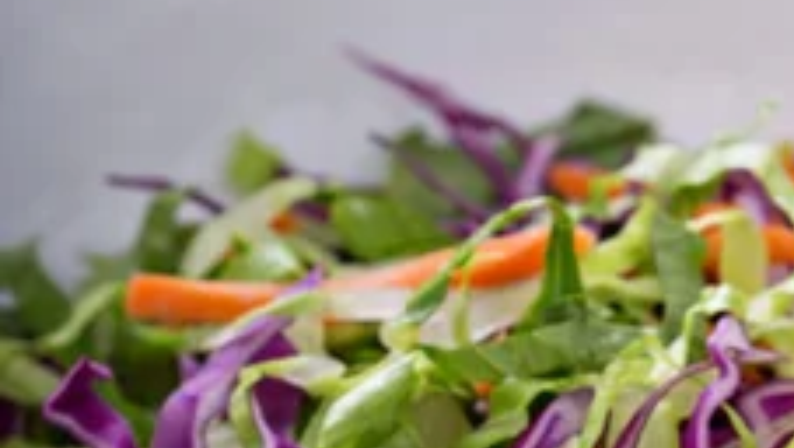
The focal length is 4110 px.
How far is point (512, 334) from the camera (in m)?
0.537
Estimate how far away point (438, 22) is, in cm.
62.1
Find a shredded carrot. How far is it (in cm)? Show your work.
Location: (355, 281)
Opposite edges: (127, 309), (592, 243)
Size in the image = √((592 - 127)² + (309 - 243)²) = 470 px
Real size ≈ 6.4 cm
Distance = focal length × real size / size in the image = 4110 × 6.4 / 470 = 56.0 cm
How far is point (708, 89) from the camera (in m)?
0.623
